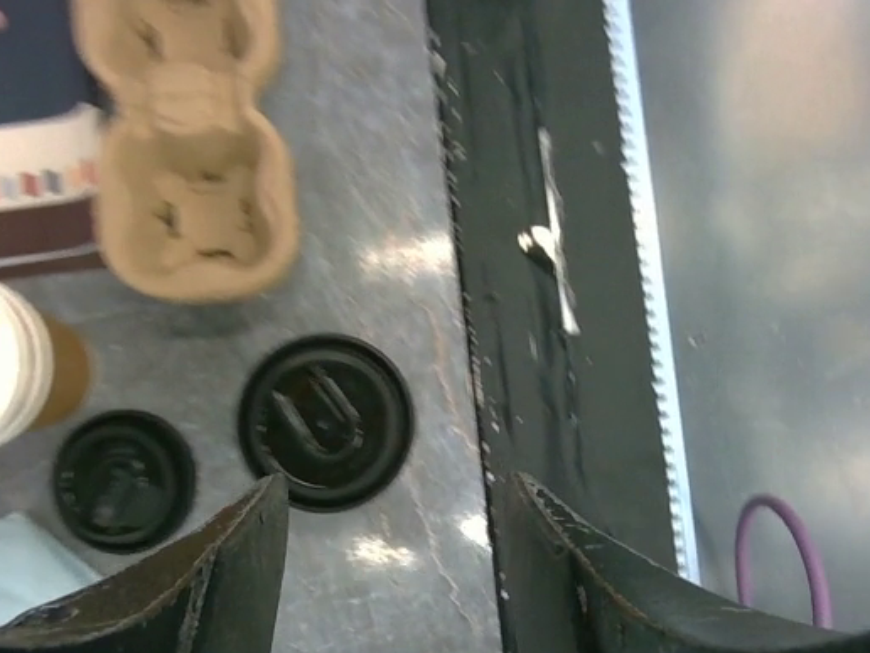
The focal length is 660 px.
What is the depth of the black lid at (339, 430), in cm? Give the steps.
True span: about 8.2 cm
Opposite edges: (260, 368), (395, 474)
Span in pixels = sqrt((395 - 260)^2 + (474 - 368)^2) = 172 px
Distance from the camera = focal length * true span / span in pixels = 660 * 8.2 / 172 = 31.5 cm
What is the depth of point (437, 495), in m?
0.420
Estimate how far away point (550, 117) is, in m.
0.420
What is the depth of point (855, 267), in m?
0.426
